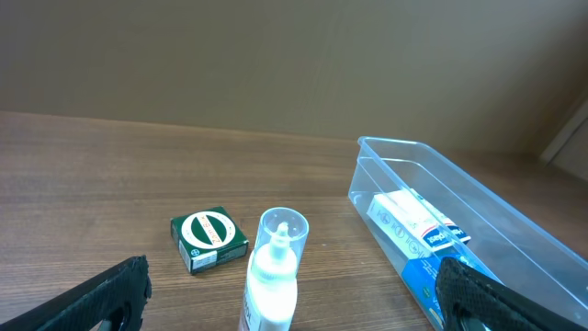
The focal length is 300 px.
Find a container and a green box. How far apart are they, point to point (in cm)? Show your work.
Container: at (524, 257), depth ≈ 32.0 cm
Green box: at (211, 240), depth ≈ 31.0 cm
Difference across the image ≈ 33.6 cm
Depth difference = 32.0 - 31.0 = 1.0 cm
Total distance = sqrt(difference across the image^2 + depth difference^2) = sqrt(33.6^2 + 1.0^2) = 33.6 cm
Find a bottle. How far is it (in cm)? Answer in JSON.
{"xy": [270, 295], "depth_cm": 17.9}
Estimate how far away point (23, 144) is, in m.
0.425
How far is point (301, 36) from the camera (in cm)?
55.1
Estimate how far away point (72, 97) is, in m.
0.511
